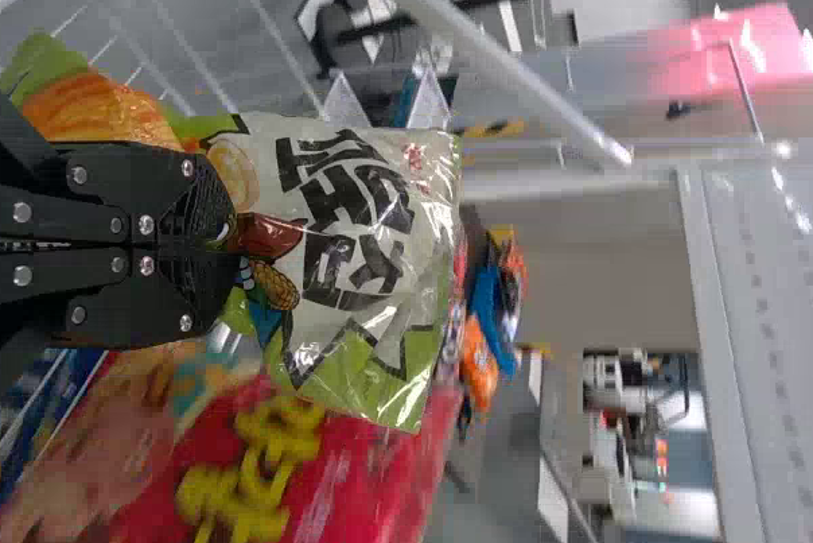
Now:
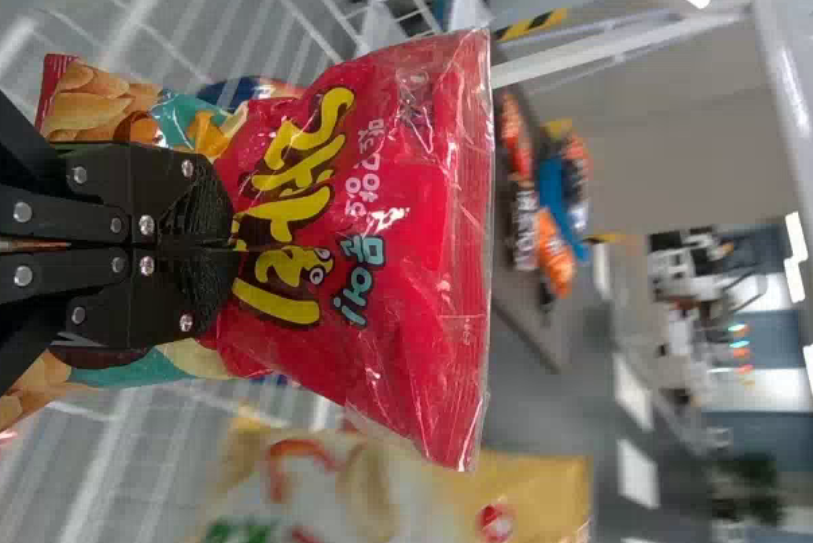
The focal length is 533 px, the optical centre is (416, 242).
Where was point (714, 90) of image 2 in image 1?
[651, 222]
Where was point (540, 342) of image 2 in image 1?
[452, 461]
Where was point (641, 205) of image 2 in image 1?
[574, 321]
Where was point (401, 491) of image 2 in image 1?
out of view
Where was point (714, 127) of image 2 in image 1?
[649, 256]
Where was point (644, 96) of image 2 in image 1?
[586, 216]
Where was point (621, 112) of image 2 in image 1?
[563, 228]
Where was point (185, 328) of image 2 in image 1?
on the gripper
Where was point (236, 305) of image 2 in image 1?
moved
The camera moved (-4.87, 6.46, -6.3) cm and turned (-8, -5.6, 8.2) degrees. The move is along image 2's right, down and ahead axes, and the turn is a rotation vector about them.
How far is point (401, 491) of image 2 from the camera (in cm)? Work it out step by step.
In image 1: out of view, so can't triangulate
Depth ≈ 26.6 cm
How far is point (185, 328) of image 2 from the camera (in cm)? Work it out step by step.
In image 1: it moves with the camera, so can't triangulate
Depth ≈ 13.2 cm
